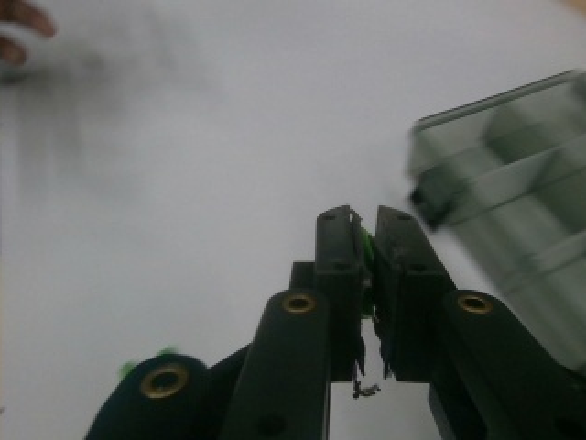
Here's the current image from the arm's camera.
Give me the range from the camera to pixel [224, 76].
31.5 centimetres

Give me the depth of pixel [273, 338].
6.2 centimetres

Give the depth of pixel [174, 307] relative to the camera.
21.0 centimetres

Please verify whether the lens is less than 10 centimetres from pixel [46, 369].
no

